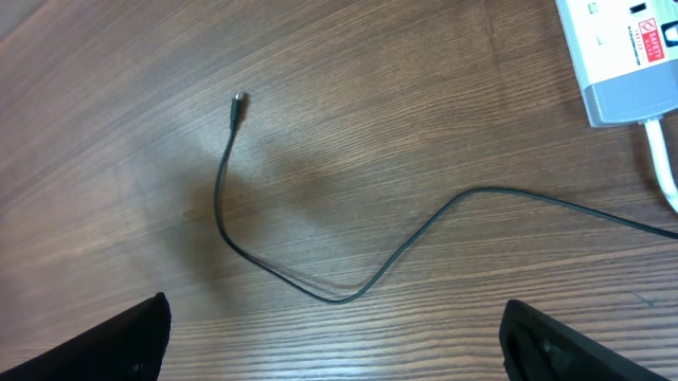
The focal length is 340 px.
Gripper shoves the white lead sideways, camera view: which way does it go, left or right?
right

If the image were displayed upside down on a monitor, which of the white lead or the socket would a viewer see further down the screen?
the socket

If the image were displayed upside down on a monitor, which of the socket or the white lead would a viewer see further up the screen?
the white lead

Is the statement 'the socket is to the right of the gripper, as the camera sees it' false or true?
true

